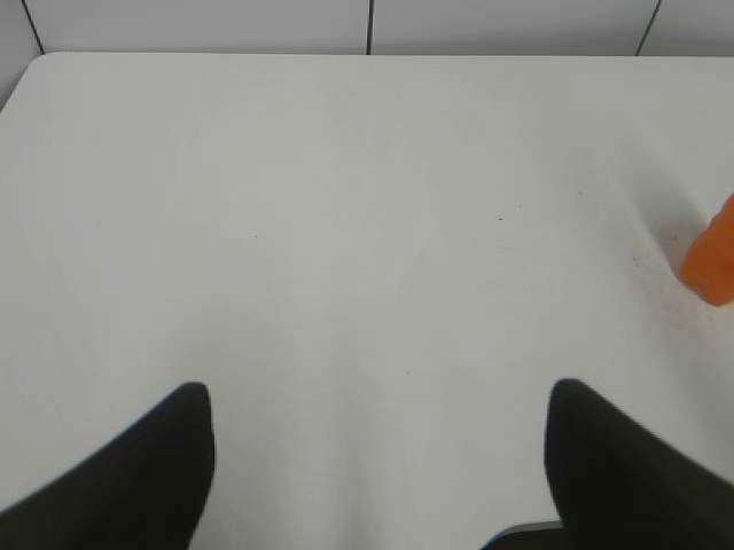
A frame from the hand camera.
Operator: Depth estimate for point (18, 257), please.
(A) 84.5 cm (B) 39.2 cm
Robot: (B) 39.2 cm
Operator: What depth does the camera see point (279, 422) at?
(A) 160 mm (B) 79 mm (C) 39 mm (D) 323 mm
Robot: (D) 323 mm
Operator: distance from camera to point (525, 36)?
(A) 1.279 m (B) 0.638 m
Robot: (B) 0.638 m
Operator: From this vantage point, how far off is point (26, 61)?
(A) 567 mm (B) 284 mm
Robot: (A) 567 mm
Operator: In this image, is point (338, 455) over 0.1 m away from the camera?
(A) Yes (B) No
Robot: (A) Yes
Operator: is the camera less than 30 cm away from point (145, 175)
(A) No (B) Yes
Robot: (A) No
